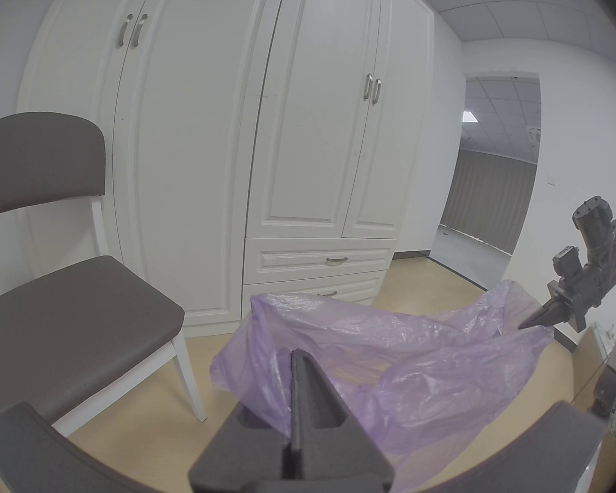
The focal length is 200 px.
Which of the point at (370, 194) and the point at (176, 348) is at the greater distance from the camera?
The point at (370, 194).

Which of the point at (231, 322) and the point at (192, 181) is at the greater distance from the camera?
The point at (231, 322).

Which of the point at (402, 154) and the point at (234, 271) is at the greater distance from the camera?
The point at (402, 154).

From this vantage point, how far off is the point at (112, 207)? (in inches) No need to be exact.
15 inches.

